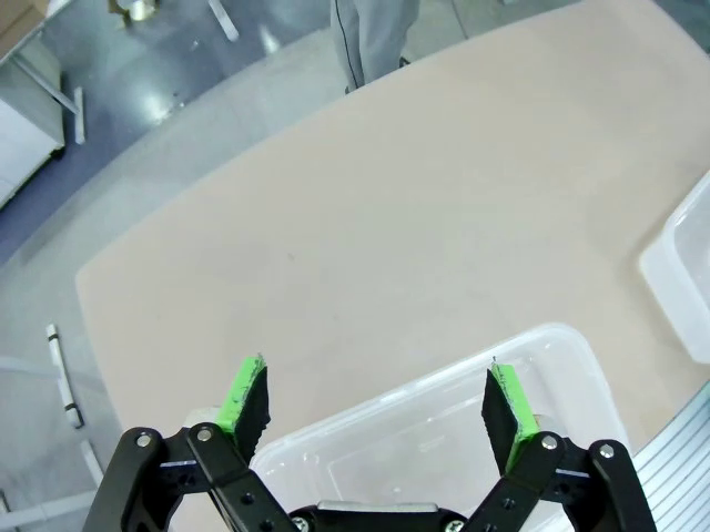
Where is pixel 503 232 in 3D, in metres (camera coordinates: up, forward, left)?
(0.046, 0.444, -0.171)

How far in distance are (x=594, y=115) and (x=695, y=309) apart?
0.299 metres

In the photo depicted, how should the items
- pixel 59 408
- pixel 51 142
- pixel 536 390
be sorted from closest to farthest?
1. pixel 536 390
2. pixel 59 408
3. pixel 51 142

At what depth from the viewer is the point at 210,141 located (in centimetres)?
153.1

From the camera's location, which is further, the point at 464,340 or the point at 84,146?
the point at 84,146

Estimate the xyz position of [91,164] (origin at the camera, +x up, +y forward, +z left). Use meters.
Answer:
(0.515, 1.595, 1.263)

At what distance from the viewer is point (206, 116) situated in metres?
1.566

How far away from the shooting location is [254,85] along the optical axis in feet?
5.161

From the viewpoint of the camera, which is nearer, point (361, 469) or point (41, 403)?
point (361, 469)

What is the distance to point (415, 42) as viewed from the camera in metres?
1.556

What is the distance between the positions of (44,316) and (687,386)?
2168 mm

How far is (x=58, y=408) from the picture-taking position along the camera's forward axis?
54.27 inches

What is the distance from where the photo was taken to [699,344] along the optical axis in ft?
1.187

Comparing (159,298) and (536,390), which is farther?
(159,298)

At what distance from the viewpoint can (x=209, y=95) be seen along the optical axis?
1595 mm

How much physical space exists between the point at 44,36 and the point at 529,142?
11.252 feet

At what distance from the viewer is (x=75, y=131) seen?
1659 millimetres

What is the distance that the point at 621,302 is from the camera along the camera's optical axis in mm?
405

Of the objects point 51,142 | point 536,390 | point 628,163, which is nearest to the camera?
point 536,390

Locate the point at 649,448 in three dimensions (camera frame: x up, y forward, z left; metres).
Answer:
(-0.212, 0.357, -0.354)

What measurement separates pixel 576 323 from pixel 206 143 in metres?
1.535

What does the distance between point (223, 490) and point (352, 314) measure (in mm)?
363

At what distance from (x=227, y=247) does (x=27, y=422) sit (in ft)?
6.110
